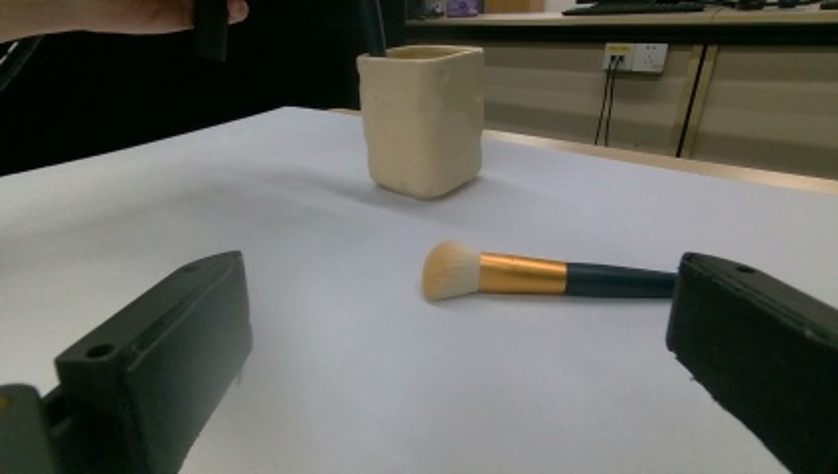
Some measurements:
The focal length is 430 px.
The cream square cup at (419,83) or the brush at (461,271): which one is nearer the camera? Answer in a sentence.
In this photo, of the cream square cup at (419,83) and the brush at (461,271), the one closer to the camera is the brush.
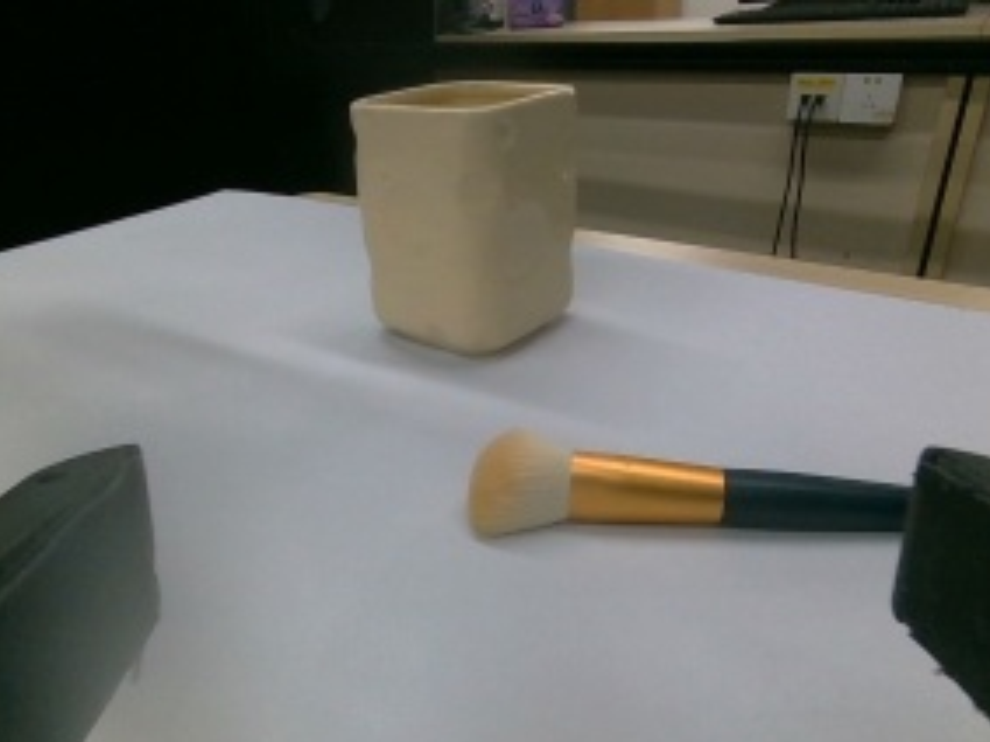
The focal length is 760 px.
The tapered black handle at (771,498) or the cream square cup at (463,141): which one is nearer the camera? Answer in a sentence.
In this photo, of the tapered black handle at (771,498) and the cream square cup at (463,141), the one closer to the camera is the tapered black handle.
